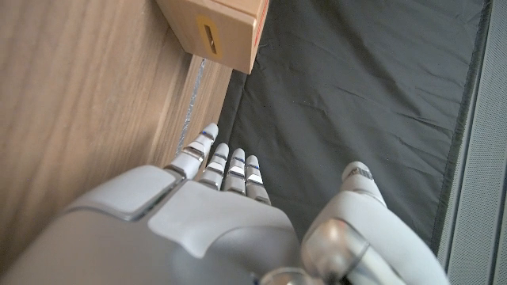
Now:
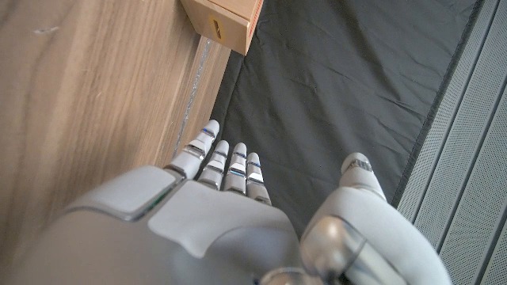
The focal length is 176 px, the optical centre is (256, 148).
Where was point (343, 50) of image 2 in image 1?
[350, 68]
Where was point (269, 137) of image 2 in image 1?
[279, 168]
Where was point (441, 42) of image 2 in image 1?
[454, 52]
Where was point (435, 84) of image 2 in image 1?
[456, 95]
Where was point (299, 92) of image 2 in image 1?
[308, 115]
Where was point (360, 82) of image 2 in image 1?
[374, 100]
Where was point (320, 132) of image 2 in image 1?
[336, 158]
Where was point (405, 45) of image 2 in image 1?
[416, 58]
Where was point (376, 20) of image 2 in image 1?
[381, 36]
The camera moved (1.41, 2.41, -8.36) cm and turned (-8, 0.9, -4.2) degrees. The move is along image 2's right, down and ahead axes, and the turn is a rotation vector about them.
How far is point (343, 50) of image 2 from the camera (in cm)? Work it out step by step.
Match in image 1: (350, 68)
Lens distortion: small, but non-square pixels can throw off triangulation
Estimated depth ~ 66.9 cm
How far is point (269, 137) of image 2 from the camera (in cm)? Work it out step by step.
Match in image 1: (279, 168)
Lens distortion: small
With the camera's turn undone = (279, 168) rotated by (8, -0.9, 4.2) degrees = (275, 145)
Disparity in y = 145 - 137 = 8 px, too small to triangulate
Estimated depth ~ 67.3 cm
